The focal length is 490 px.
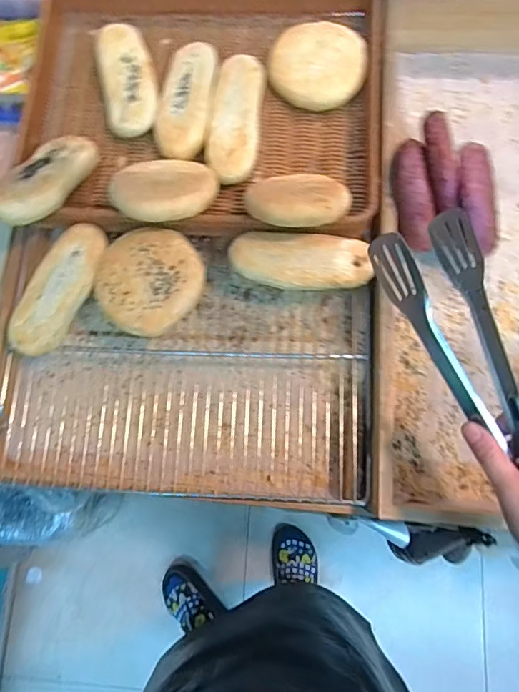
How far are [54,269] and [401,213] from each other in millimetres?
377

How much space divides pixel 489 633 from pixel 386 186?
1.217m

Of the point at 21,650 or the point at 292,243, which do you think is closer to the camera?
the point at 292,243

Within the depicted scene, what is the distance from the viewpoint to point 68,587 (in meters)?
1.305

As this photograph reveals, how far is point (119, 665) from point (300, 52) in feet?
4.637

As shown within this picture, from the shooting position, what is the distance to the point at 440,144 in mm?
501

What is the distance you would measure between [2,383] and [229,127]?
386mm

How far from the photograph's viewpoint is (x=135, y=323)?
51.2 cm

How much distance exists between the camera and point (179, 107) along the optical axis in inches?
22.39

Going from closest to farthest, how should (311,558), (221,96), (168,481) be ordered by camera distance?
(168,481), (221,96), (311,558)

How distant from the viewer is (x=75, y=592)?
4.266ft

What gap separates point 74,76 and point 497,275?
580mm

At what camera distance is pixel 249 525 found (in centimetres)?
131.4

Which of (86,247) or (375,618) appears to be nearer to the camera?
(86,247)

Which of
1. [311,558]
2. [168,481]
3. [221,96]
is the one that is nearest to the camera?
[168,481]

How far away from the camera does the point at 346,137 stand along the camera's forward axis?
579 mm

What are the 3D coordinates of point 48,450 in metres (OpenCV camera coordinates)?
(-0.226, 0.111, 0.520)

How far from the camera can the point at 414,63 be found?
25.84 inches

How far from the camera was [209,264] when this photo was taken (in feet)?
2.015

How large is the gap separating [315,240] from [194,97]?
23.1 centimetres

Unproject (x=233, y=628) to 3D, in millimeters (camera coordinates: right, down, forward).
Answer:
(-43, 461, 792)

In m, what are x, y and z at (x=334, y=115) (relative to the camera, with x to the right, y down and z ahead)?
(0.090, -0.278, 0.586)

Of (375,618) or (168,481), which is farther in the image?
(375,618)
